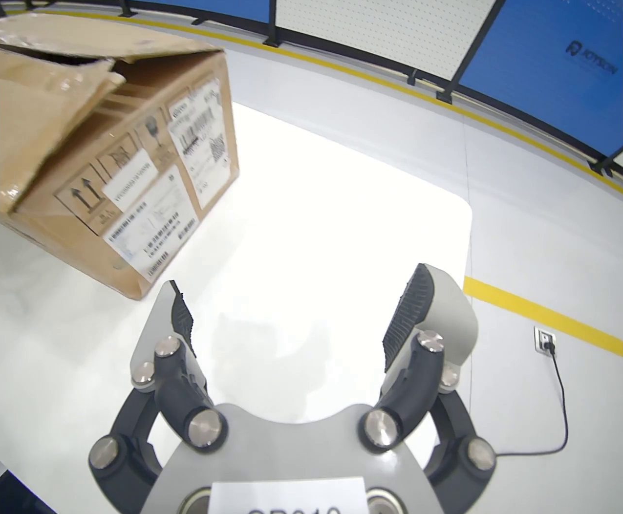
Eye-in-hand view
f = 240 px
### In terms of distance from the camera, does the spot at pixel x=243, y=78 exceed the spot at pixel x=216, y=65?
Yep.

### Which is nearest the camera out of the spot at pixel x=312, y=314 and the spot at pixel x=154, y=169?
The spot at pixel x=154, y=169, I think.

### quick check: the spot at pixel x=249, y=310 or the spot at pixel x=552, y=411 closer to cam?
Should be the spot at pixel x=249, y=310.

### Depth reading at the spot at pixel x=478, y=263?
1143 mm, roughly.

